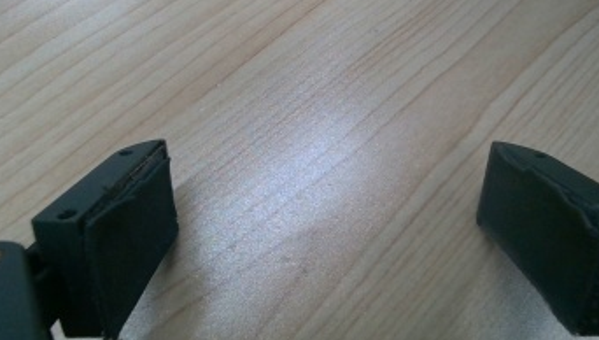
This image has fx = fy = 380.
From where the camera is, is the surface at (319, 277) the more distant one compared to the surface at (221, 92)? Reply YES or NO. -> NO
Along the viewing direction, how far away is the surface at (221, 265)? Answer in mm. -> ~97 millimeters
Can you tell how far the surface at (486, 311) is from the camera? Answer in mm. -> ~93 millimeters
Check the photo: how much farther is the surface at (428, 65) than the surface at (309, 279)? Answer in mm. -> ~29 millimeters
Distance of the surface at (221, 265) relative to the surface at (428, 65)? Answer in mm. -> ~90 millimeters
